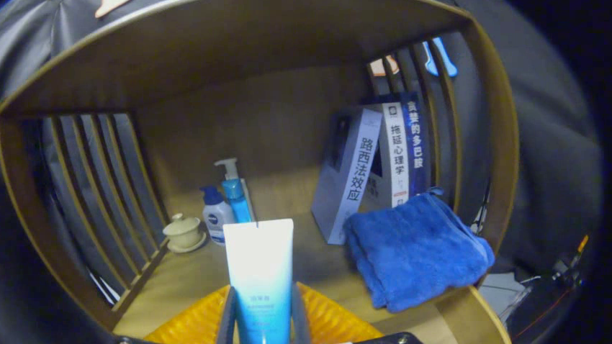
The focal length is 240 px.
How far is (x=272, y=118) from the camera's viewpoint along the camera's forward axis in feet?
1.564

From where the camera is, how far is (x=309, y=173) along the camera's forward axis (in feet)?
1.695

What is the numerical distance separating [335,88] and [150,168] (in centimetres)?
45.4

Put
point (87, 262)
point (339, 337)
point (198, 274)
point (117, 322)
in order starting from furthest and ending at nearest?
point (87, 262), point (198, 274), point (117, 322), point (339, 337)

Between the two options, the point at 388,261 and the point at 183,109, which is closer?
the point at 388,261

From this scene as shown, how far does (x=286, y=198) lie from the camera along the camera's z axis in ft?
1.706

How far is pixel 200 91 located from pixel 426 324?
0.590 metres

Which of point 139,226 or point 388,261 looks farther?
point 139,226

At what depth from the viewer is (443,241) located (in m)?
0.253

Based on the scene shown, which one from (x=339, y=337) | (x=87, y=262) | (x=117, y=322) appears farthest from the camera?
(x=87, y=262)

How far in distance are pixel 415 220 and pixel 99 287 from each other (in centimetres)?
83.2

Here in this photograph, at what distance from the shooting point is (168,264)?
36.3cm

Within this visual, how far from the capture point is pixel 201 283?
12.13 inches

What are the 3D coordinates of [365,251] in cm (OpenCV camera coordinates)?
(7.9, 11.2, 27.7)

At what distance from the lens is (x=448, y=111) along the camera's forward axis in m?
0.274

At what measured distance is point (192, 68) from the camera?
0.968 feet

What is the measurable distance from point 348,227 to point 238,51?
0.337 metres

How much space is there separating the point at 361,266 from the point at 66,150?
44.1 centimetres

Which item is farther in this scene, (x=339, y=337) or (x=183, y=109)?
(x=183, y=109)

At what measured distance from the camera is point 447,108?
10.75 inches

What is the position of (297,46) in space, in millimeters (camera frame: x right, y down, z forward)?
(-4, -218, 309)

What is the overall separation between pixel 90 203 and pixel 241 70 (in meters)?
0.368

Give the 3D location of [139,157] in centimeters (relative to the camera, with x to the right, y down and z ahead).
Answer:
(-35.0, -4.5, 41.3)
